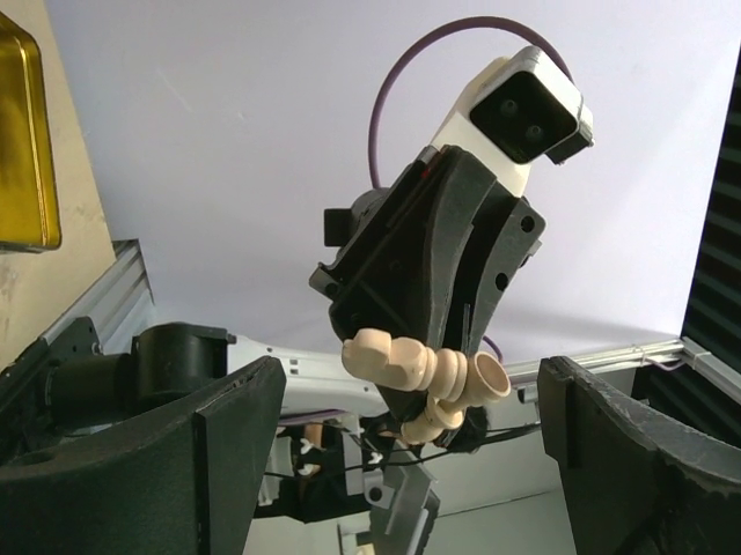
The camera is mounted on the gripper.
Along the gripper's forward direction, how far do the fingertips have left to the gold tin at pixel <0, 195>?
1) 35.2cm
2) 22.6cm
2
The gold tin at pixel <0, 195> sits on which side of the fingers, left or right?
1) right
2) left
2
